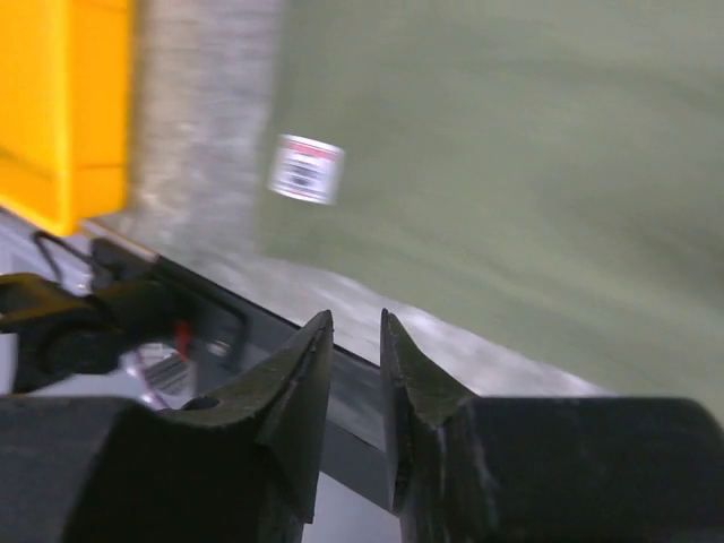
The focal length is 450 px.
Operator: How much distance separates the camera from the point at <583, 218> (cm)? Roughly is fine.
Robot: Approx. 25 cm.
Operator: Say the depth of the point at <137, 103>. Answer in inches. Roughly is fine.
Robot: Approx. 15 in.
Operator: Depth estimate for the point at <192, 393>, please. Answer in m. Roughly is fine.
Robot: Approx. 0.44 m.
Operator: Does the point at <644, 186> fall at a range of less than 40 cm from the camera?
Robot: Yes.
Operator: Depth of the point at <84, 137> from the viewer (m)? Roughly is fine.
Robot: Approx. 0.36 m.
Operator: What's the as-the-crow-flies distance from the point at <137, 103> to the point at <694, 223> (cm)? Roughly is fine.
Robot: Approx. 42 cm.
